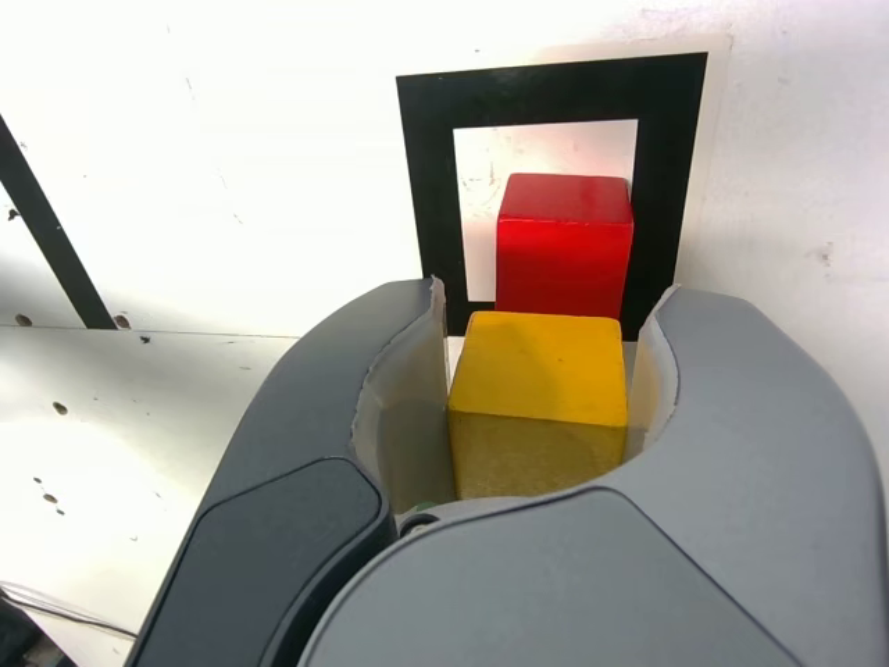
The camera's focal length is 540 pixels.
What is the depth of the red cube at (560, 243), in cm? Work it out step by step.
Actual span ≈ 3.9 cm
Opposite edges: (498, 240), (629, 248)
Span in the image = √((629 - 498)² + (248 - 240)²) = 131 px
Depth = focal length · actual span / span in the image = 540 · 3.9 / 131 = 16.1 cm
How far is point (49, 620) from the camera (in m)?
0.547
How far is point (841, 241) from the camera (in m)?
0.184
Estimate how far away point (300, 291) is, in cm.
24.3
